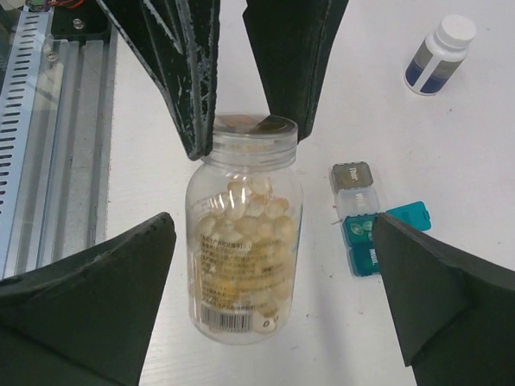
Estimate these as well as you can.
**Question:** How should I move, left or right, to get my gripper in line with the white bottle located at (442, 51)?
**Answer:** Right, as far as I can tell.

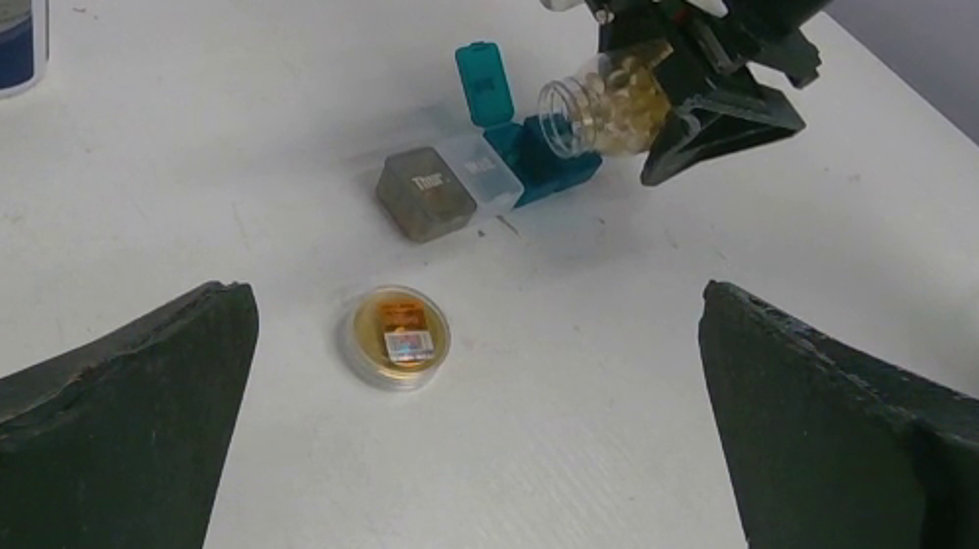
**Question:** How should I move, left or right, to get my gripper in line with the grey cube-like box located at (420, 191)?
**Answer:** Left, as far as I can tell.

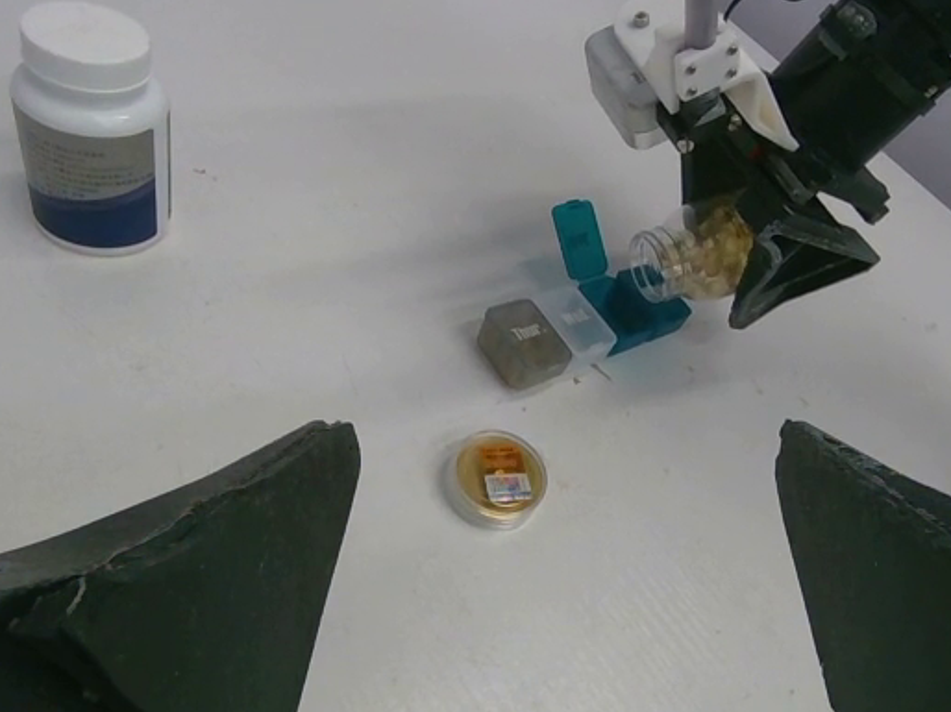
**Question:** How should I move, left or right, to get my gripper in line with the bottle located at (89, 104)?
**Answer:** Left, as far as I can tell.

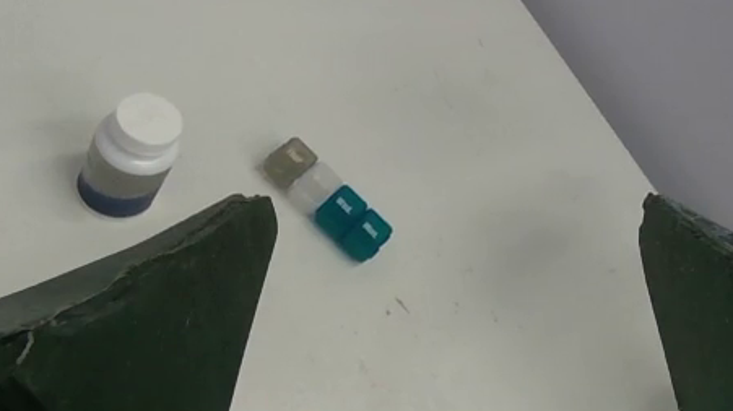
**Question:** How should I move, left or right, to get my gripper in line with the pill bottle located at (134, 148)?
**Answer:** Left, as far as I can tell.

